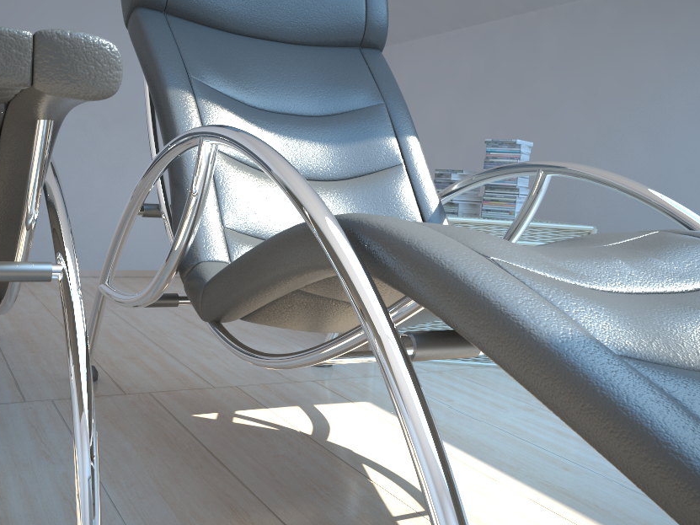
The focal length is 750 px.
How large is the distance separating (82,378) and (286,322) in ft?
1.44

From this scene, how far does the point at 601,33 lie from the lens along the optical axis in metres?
3.31

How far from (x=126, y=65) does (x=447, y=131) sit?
1.82 meters

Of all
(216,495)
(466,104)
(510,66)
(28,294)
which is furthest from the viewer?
(466,104)

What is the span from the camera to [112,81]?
2.01 ft

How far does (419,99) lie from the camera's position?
14.6 feet

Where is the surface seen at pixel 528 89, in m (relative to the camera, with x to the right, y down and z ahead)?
(0.87, -0.85, 3.69)

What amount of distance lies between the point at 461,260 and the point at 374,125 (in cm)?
118

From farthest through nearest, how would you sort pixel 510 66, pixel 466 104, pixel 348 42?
pixel 466 104
pixel 510 66
pixel 348 42

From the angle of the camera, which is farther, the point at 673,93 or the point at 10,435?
the point at 673,93

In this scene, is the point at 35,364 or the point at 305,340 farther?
the point at 305,340

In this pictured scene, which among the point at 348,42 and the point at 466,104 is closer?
the point at 348,42

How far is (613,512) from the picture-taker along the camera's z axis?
1.45 m

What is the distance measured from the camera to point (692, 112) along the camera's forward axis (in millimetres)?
2934

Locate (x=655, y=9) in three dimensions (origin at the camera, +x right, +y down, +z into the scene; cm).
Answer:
(124, -103, 308)

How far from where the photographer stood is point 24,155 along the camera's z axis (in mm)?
1150

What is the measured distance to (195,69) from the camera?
1.72m

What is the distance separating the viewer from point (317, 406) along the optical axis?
1.99 meters

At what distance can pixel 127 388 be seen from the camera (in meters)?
2.02

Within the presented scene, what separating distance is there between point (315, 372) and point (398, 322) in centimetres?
153

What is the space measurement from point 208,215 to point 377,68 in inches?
31.0

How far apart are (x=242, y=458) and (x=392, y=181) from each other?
2.42ft

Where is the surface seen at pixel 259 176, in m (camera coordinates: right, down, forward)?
(-0.20, -0.19, 1.66)
